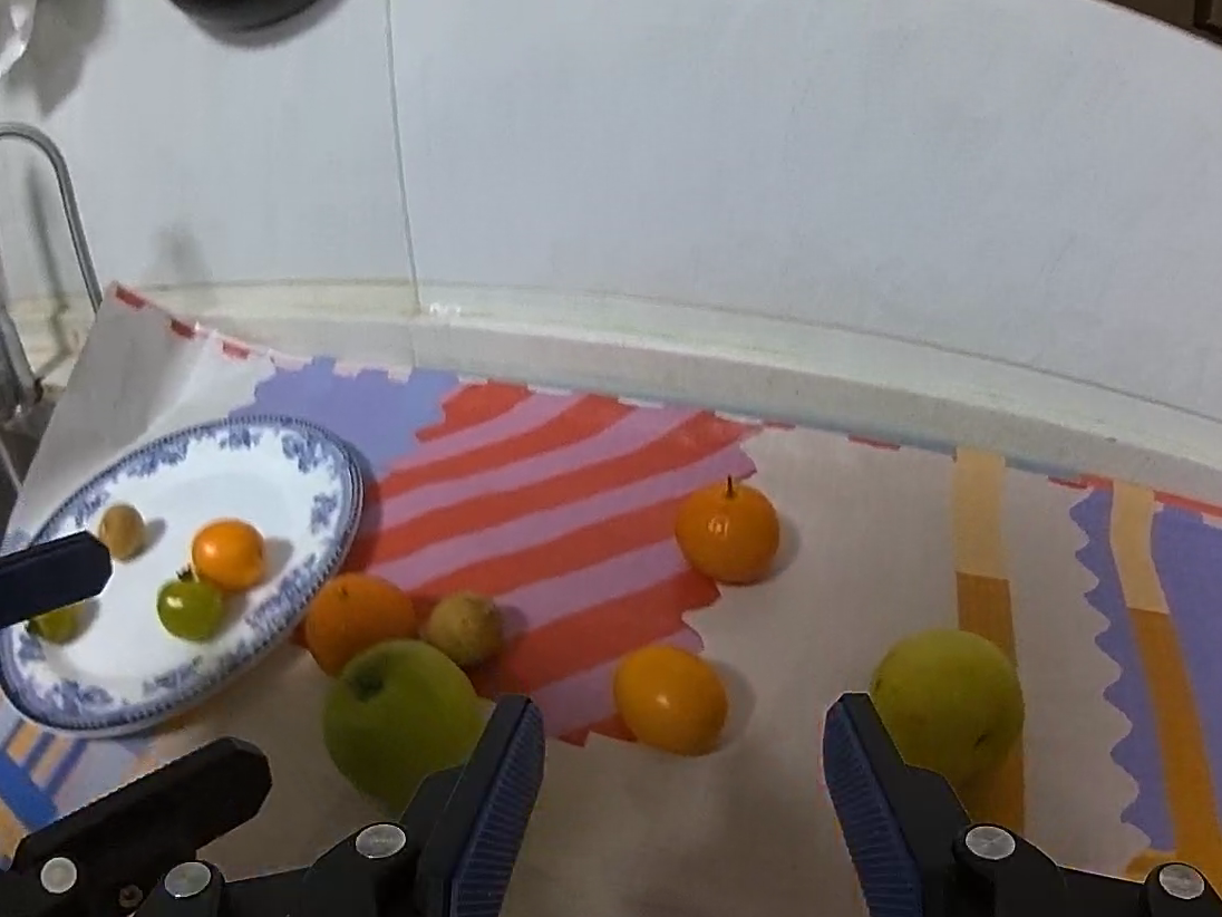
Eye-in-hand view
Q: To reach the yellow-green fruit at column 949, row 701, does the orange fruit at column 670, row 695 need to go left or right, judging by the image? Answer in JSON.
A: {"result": "right"}
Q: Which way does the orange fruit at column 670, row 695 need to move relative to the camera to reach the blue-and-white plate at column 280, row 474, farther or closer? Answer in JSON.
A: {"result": "farther"}
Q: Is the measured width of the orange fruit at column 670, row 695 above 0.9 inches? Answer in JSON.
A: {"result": true}
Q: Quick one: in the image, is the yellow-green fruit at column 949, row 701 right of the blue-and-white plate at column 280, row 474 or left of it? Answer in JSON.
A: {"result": "right"}
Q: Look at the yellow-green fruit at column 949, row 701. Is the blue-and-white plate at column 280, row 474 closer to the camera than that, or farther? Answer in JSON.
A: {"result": "farther"}
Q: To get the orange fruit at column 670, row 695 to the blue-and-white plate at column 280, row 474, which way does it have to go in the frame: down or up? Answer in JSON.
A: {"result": "up"}
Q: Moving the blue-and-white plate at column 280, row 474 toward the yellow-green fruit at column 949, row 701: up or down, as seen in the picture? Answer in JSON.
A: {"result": "down"}
